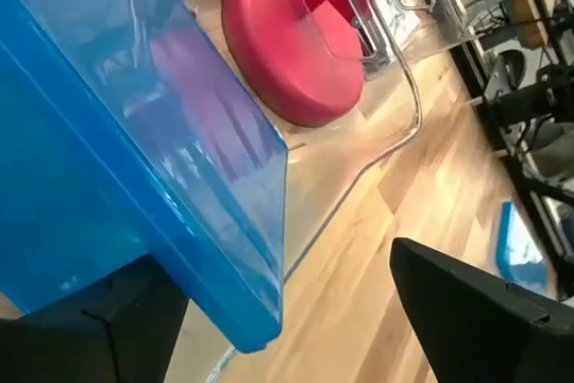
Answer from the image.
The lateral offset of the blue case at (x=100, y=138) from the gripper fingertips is 4.4cm to the left.
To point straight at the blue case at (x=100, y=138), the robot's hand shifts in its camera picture up.
